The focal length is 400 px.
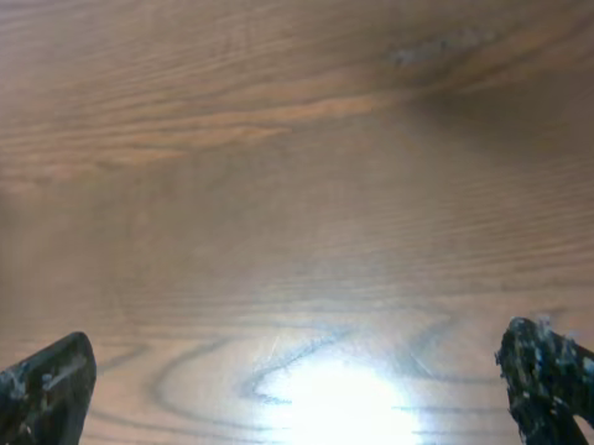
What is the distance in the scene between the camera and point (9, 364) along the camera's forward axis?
16.43 inches

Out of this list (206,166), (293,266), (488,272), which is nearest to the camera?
(488,272)

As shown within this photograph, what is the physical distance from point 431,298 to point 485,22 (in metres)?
0.231

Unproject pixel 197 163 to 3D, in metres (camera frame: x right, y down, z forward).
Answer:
(-0.096, -0.056, 0.383)

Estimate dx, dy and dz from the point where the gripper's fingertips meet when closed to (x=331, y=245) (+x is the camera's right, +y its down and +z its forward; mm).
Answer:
(31, -15, 252)

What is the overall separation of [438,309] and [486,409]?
3.21 inches

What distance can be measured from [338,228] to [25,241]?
339mm

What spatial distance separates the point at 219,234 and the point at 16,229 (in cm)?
24.2

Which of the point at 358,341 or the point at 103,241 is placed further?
the point at 103,241

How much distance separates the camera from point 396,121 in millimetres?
342

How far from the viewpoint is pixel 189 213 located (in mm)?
381

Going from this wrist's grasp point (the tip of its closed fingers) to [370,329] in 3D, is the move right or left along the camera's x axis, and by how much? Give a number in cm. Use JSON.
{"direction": "right", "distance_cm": 6.3}

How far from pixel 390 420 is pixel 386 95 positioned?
0.885 ft

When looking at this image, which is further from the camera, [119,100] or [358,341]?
[119,100]

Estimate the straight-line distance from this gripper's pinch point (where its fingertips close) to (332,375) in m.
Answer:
0.262

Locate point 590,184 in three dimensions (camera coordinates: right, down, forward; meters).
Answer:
(0.221, -0.028, 0.304)

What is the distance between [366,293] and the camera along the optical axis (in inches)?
13.23

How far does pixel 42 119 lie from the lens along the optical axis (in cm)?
43.3

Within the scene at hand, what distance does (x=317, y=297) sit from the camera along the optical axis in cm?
34.5

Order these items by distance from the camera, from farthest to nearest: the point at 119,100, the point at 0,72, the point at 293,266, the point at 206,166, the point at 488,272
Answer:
1. the point at 0,72
2. the point at 119,100
3. the point at 206,166
4. the point at 293,266
5. the point at 488,272

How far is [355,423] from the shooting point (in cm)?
32.9

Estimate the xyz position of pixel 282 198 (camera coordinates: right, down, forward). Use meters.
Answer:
(-0.013, -0.022, 0.360)

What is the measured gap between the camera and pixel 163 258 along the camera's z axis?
0.383m

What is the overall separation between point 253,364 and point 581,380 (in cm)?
31.3

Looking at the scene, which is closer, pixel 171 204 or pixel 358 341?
pixel 358 341

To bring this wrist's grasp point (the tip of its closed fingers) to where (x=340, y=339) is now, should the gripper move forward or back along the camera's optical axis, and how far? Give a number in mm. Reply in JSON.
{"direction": "forward", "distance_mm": 243}

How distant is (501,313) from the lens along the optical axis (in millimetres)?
311
